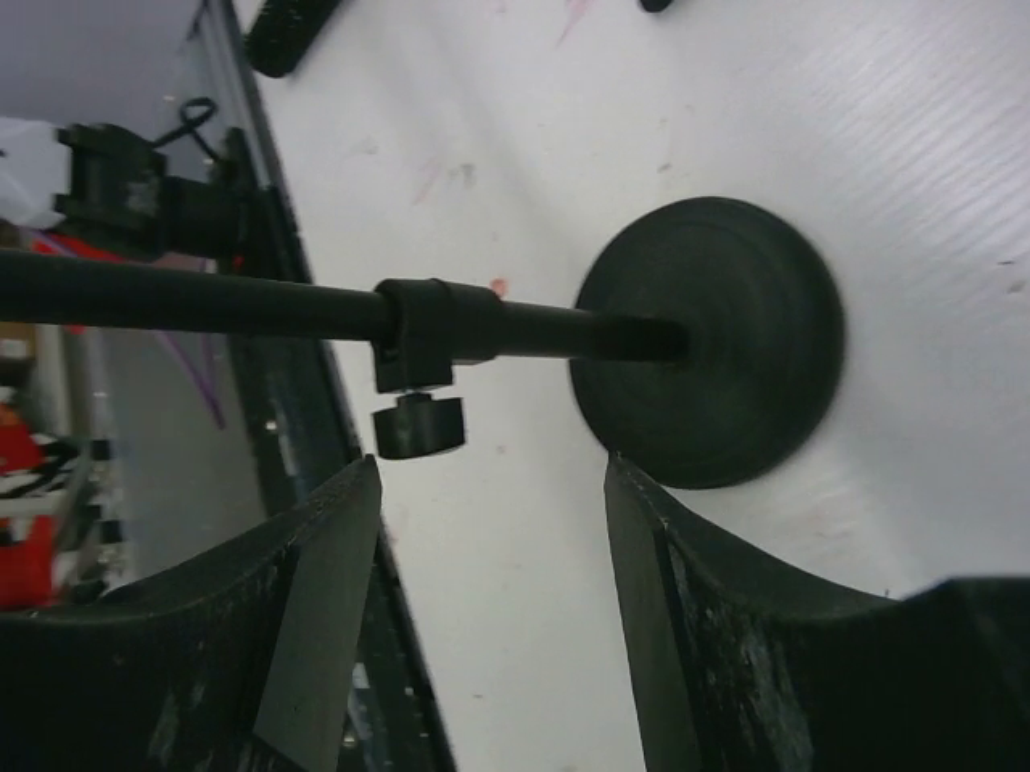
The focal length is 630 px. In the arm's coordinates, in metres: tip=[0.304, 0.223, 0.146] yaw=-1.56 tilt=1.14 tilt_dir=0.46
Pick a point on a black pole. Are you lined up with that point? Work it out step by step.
Black pole: at (44, 290)
Where the gripper would land if lowered vertically: (728, 459)
Offset right in the picture ≈ -0.019 m
Offset up in the picture ≈ 0.033 m
Picture right, in the arm's axes = (cos(yaw), sin(yaw)) = (cos(-1.56), sin(-1.56)) = (0.011, -1.000)
Picture up, in the arm's axes = (-sin(yaw), cos(yaw)) = (1.000, 0.011)
Move = offset right × picture right + offset up × picture up = -0.019 × (0.011, -1.000) + 0.033 × (1.000, 0.011) = (0.033, 0.019) m
New position = tip + move = (0.304, 0.223) + (0.033, 0.019) = (0.337, 0.242) m
Length of the move = √(0.033² + 0.019²) = 0.038 m
Lined up (within 0.02 m)? 0.038 ≥ 0.02, so no
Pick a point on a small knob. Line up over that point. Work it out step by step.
Small knob: at (420, 427)
Where the gripper would land if lowered vertically: (728, 459)
Offset right in the picture ≈ -0.015 m
Offset up in the picture ≈ 0.011 m
Picture right, in the arm's axes = (cos(yaw), sin(yaw)) = (cos(-1.56), sin(-1.56)) = (0.011, -1.000)
Picture up, in the arm's axes = (-sin(yaw), cos(yaw)) = (1.000, 0.011)
Move = offset right × picture right + offset up × picture up = -0.015 × (0.011, -1.000) + 0.011 × (1.000, 0.011) = (0.011, 0.015) m
New position = tip + move = (0.304, 0.223) + (0.011, 0.015) = (0.315, 0.238) m
Length of the move = √(0.011² + 0.015²) = 0.019 m
Already lined up (within 0.02 m)? 0.019 < 0.02, so yes
